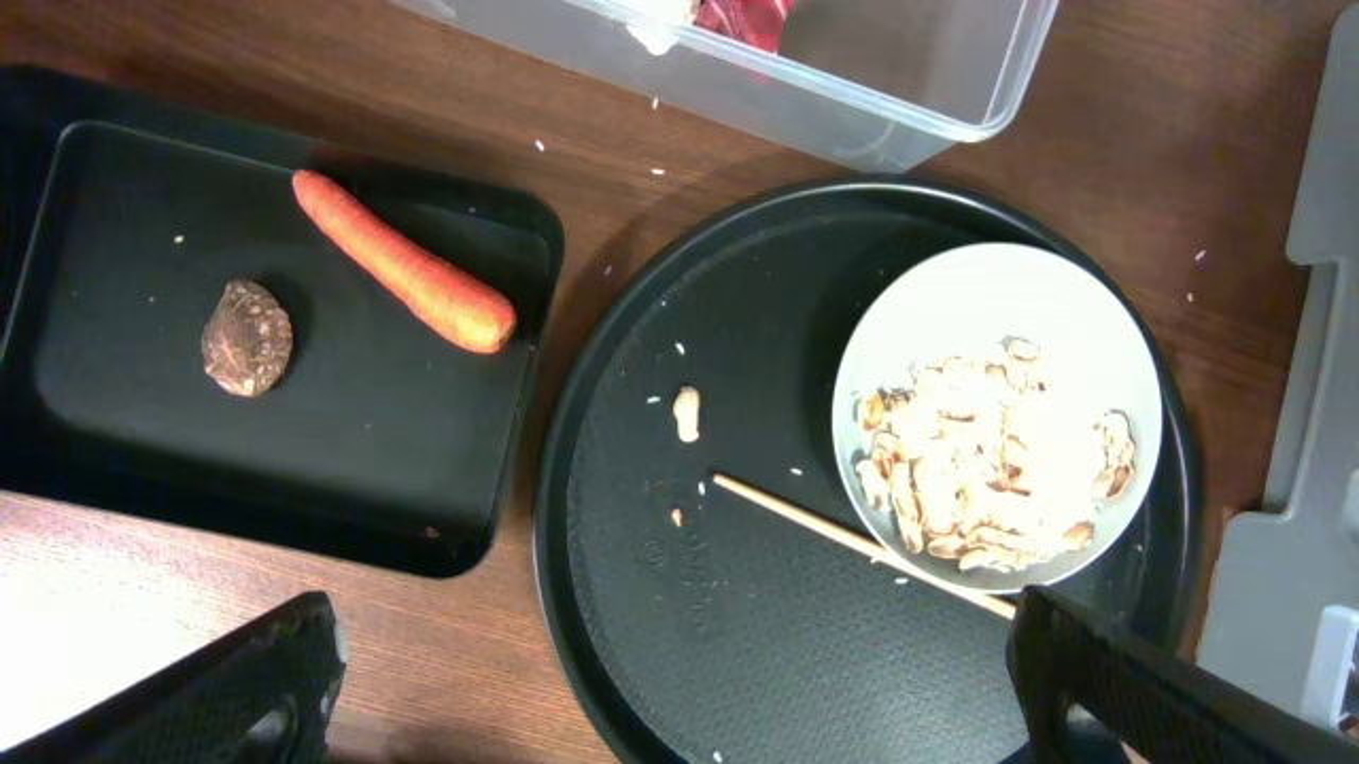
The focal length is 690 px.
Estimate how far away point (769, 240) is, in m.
0.375
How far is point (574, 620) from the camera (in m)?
0.357
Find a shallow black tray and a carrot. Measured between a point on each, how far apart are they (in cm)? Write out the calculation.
Shallow black tray: pixel (83, 444), depth ≈ 34.2 cm
Carrot: pixel (404, 259), depth ≈ 33.5 cm
Gap across the image ≈ 18.8 cm
Depth gap = 34.2 − 33.5 = 0.7 cm
Distance = √(gap across the image² + depth gap²) = √(18.8² + 0.7²) = 18.8 cm
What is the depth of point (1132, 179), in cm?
40.5
